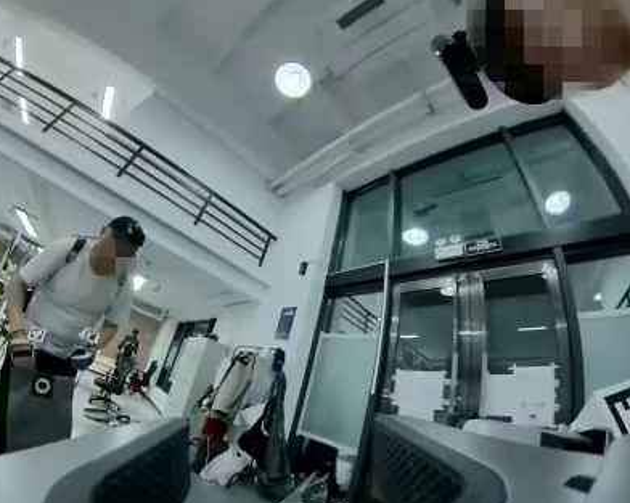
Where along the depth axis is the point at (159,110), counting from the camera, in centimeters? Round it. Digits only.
354
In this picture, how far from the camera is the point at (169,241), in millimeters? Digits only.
2951
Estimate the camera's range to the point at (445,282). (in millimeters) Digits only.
2387
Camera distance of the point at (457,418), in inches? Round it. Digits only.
62
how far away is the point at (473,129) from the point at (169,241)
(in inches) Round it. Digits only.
176
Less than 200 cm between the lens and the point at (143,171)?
no
